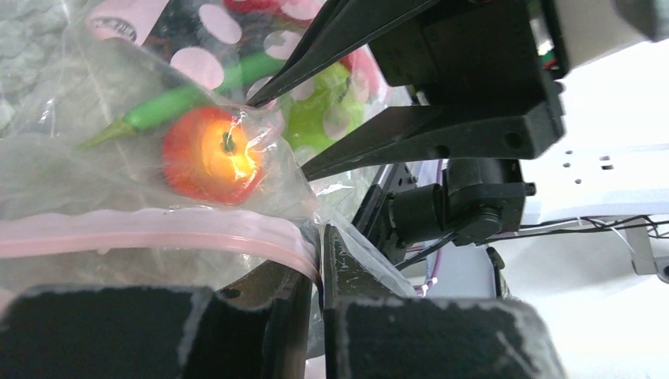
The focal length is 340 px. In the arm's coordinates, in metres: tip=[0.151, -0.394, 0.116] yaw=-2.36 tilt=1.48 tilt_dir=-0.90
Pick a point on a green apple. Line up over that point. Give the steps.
Green apple: pixel (321, 106)
Where the gripper would land: (192, 272)
Gap right in the picture ≈ 0.030 m
Gap up in the picture ≈ 0.115 m
Picture right, in the arm's axes = (cos(yaw), sin(yaw)) = (cos(-2.36), sin(-2.36)) = (-0.710, -0.704)
Picture up, in the arm's axes = (-sin(yaw), cos(yaw)) = (0.704, -0.710)
Move = gap right × picture right + gap up × picture up = 0.030 × (-0.710, -0.704) + 0.115 × (0.704, -0.710) = (0.060, -0.103) m
New position = tip + move = (0.151, -0.394) + (0.060, -0.103) = (0.211, -0.497) m
Distance to move = √(0.060² + (-0.103)²) = 0.119 m
Lined up to begin with (within 0.02 m)? 0.119 ≥ 0.02, so no
